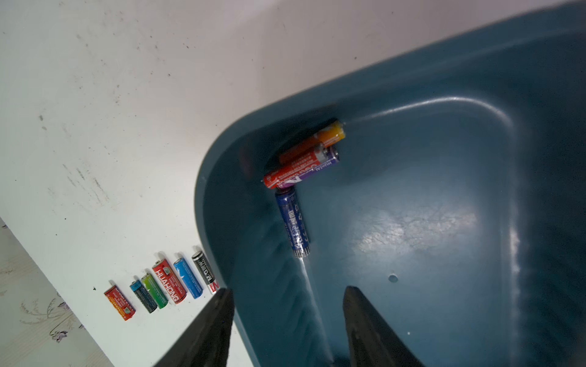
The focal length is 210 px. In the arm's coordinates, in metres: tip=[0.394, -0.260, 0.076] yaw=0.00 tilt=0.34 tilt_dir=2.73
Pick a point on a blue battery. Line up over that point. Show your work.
Blue battery: at (293, 222)
Spot straight below the gripper: (317, 225)
Offset right in the picture ≈ -0.016 m
Offset up in the picture ≈ 0.005 m
Picture right, in the arm's axes = (cos(yaw), sin(yaw)) = (cos(0.00), sin(0.00)) = (1.000, 0.000)
Picture up, in the arm's axes = (-sin(yaw), cos(yaw)) = (0.000, 1.000)
Move = offset right · picture right + offset up · picture up = -0.016 · (1.000, 0.000) + 0.005 · (0.000, 1.000) = (-0.016, 0.005) m
Target = tip + move = (0.394, -0.260) + (-0.016, 0.005) = (0.378, -0.255) m
Distance to move = √((-0.016)² + 0.005²) = 0.017 m
Already lined up (within 0.02 m)? 0.017 < 0.02, so yes
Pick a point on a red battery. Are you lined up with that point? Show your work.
Red battery: at (298, 171)
Spot straight below the gripper: (317, 225)
Offset right in the picture ≈ -0.011 m
Offset up in the picture ≈ 0.042 m
Picture right, in the arm's axes = (cos(yaw), sin(yaw)) = (cos(0.00), sin(0.00)) = (1.000, 0.000)
Picture up, in the arm's axes = (-sin(yaw), cos(yaw)) = (0.000, 1.000)
Move = offset right · picture right + offset up · picture up = -0.011 · (1.000, 0.000) + 0.042 · (0.000, 1.000) = (-0.011, 0.042) m
Target = tip + move = (0.394, -0.260) + (-0.011, 0.042) = (0.383, -0.218) m
Distance to move = √((-0.011)² + 0.042²) = 0.043 m
Lined up (within 0.02 m)? 0.043 ≥ 0.02, so no
